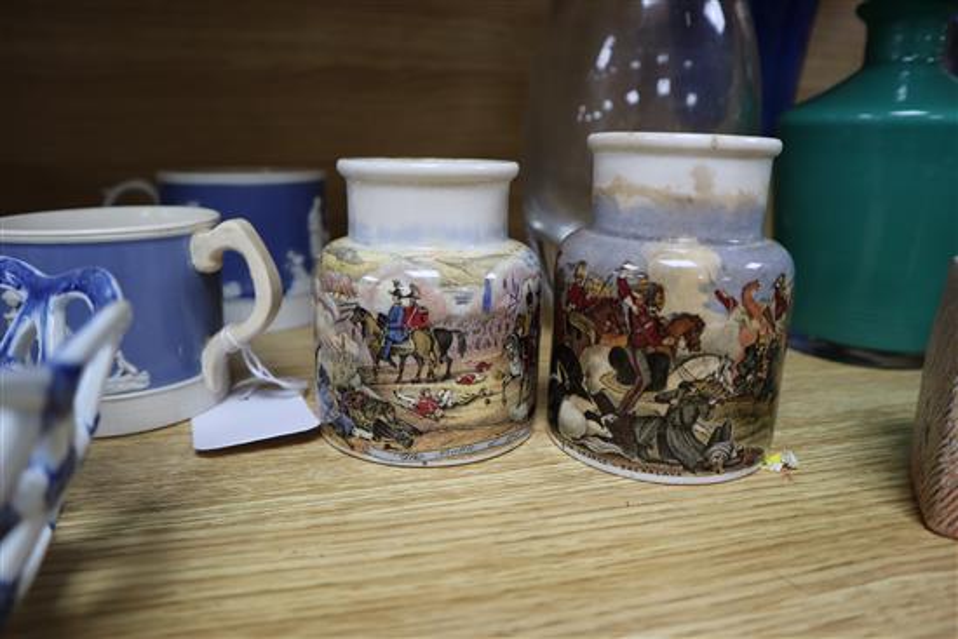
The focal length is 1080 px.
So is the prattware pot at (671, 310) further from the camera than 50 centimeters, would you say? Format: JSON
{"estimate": false}

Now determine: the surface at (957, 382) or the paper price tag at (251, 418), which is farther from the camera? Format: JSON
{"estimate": "paper price tag at (251, 418)"}

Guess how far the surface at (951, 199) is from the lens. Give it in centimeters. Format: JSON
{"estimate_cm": 42.5}

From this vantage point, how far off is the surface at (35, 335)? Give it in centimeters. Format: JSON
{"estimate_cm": 31.9}

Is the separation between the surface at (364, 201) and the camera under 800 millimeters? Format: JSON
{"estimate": true}

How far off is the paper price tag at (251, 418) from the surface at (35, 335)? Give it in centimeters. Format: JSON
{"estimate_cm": 8.4}

